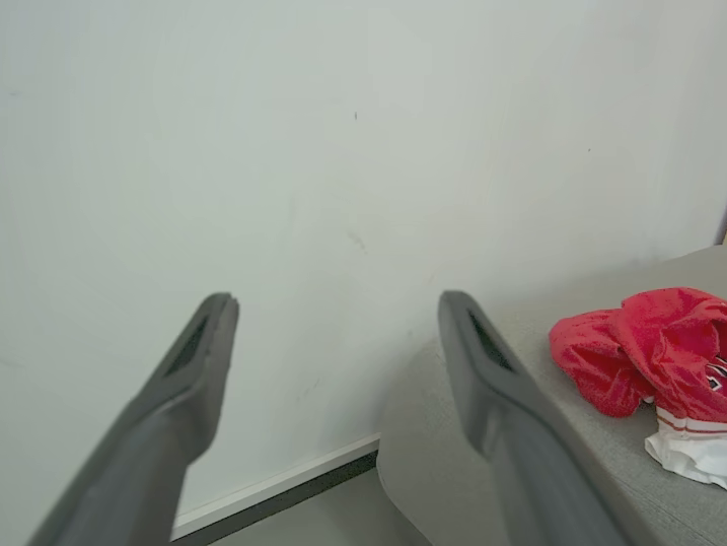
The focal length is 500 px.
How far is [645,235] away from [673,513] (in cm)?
96.8

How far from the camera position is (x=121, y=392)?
54.1cm

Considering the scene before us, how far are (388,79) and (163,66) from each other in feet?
0.93

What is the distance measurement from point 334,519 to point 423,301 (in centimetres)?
37.1

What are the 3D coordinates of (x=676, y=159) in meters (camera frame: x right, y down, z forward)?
(0.747, -0.271, 1.216)

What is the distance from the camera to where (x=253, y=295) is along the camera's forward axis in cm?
60.9

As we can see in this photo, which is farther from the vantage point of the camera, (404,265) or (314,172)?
(404,265)

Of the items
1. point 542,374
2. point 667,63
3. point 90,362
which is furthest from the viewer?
point 667,63

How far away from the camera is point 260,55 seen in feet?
1.68

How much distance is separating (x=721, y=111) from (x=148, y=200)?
4.632 ft

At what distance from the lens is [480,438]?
0.08 meters

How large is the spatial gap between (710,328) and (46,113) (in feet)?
2.12

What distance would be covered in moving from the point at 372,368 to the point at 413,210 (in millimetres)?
262

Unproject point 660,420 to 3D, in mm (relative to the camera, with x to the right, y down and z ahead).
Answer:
(285, 142, 490)

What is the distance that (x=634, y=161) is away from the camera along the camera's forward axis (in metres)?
1.08

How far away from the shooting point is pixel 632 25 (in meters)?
0.91

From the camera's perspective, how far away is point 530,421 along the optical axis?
0.07 m

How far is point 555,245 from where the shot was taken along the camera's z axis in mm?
1006

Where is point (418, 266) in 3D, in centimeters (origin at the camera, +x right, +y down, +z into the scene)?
(8.5, -1.0, 78.2)

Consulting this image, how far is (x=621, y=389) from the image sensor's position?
50.6cm

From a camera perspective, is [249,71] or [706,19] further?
[706,19]

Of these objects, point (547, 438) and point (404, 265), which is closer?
point (547, 438)

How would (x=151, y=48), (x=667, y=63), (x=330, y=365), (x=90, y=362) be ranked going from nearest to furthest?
(x=151, y=48) < (x=90, y=362) < (x=330, y=365) < (x=667, y=63)
